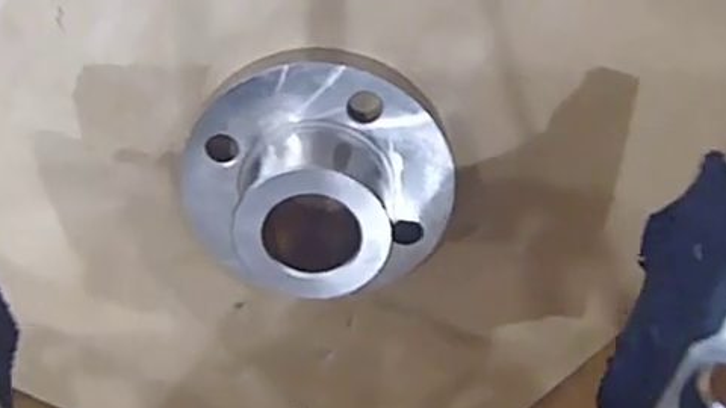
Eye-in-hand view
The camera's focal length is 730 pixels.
The true width of the metal flange near (319, 186) is 6 centimetres.
The estimated depth of the metal flange near (319, 186) from the camera is 14 centimetres.
